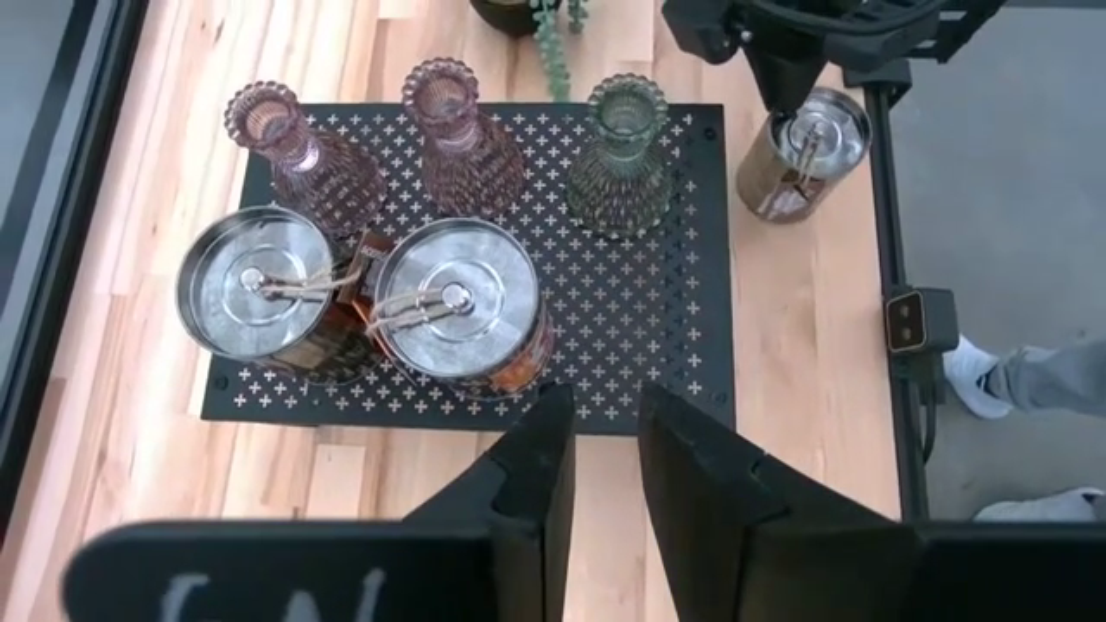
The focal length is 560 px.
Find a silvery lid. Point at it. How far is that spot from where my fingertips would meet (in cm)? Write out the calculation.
Where the fingertips would meet: pixel (609, 414), depth ≈ 11.0 cm
Silvery lid: pixel (263, 244), depth ≈ 27.2 cm
Ahead = object depth − fingertip depth = 27.2 − 11.0 = 16.2 cm
Right of the fingertips ≈ -15.4 cm
Down from the fingertips ≈ -5.4 cm
Distance = √(ahead² + right² + down²) = √(16.2² + (-15.4)² + (-5.4)²) = 23.0 cm
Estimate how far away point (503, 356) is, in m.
0.252
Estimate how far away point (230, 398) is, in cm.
34.0
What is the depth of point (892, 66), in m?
0.517
